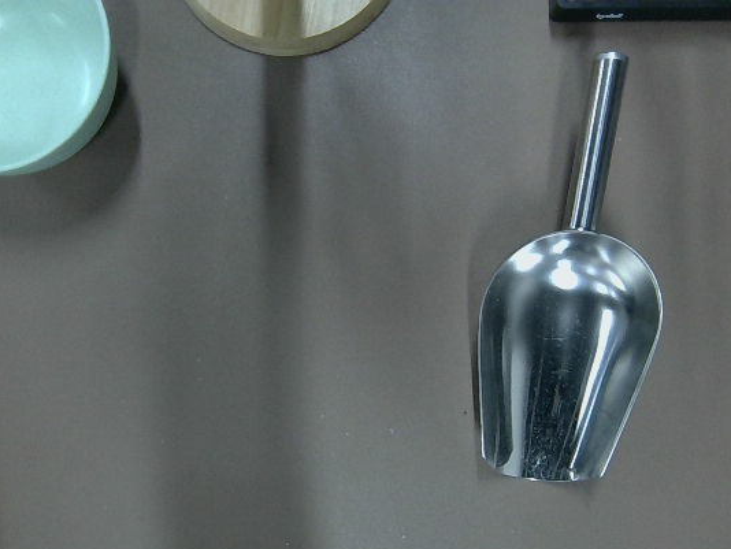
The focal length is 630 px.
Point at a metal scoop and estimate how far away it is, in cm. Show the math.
Location: (571, 308)
Edges: (523, 248), (660, 303)
Size in the image = √((660 − 523)² + (303 − 248)²) = 148 px
True size ≈ 7.7 cm
Depth = focal length × true size ÷ size in the image = 630 × 7.7 ÷ 148 = 32.8 cm
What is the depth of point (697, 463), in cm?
37.4
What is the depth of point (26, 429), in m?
0.39
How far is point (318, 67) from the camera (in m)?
0.39
